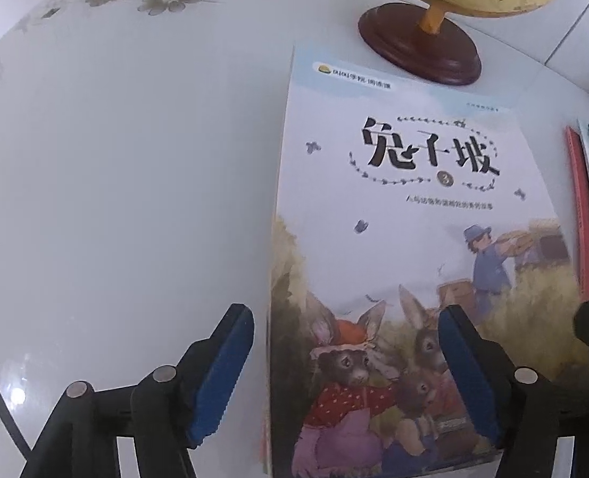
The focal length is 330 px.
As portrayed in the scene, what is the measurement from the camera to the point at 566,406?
5.3 cm

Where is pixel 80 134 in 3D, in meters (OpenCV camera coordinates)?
(-0.164, -0.074, 0.197)

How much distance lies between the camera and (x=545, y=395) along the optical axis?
0.06m

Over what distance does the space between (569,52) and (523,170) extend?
356mm

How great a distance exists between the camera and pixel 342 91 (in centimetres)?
17.2

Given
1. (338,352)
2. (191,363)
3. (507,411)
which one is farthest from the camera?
(338,352)

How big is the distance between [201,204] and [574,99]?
49.3 centimetres

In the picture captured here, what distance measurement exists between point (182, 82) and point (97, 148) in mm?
82

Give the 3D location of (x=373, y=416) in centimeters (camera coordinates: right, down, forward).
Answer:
(2.8, 6.8, 11.0)

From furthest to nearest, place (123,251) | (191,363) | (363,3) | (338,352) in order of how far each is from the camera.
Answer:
1. (363,3)
2. (123,251)
3. (338,352)
4. (191,363)

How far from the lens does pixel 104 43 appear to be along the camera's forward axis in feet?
0.79

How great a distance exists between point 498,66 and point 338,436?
0.40m

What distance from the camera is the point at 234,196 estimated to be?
0.620 ft

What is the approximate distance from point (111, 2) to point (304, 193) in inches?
15.12

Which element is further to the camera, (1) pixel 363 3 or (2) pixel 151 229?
(1) pixel 363 3

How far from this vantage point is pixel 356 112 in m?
0.17

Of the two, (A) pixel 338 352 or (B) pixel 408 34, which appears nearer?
(A) pixel 338 352

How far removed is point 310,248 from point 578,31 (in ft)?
1.62

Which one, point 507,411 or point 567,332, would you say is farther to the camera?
point 567,332

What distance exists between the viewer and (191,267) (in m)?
0.17

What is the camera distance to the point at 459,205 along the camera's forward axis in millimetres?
153

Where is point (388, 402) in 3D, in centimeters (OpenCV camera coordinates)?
(3.4, 6.4, 11.3)

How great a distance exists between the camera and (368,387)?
0.11 metres
